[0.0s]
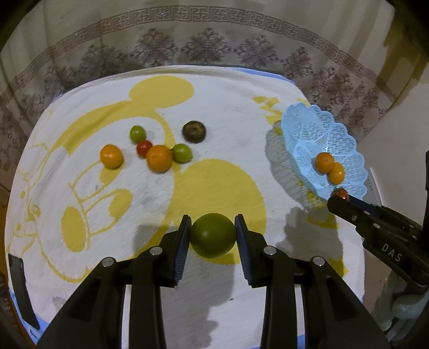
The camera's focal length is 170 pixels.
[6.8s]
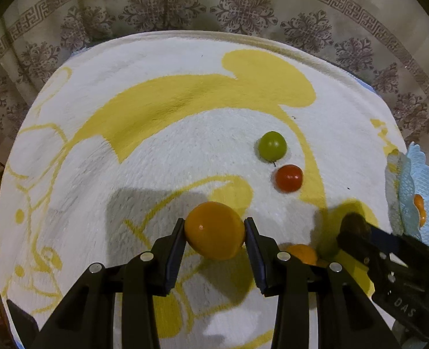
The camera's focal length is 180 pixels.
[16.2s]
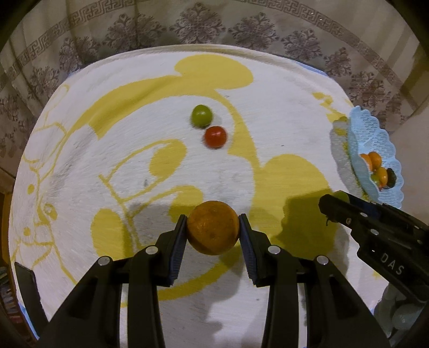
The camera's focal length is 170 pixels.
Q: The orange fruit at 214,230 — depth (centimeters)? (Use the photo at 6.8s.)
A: About 10.0 cm.
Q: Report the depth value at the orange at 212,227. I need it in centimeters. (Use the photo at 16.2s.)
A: About 10.1 cm.
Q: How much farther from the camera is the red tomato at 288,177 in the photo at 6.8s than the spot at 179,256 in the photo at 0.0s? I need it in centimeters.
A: 7.9 cm.
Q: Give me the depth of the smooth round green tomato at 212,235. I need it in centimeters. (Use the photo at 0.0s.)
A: About 10.0 cm.
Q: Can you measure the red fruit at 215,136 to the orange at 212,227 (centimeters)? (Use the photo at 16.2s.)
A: About 12.3 cm.
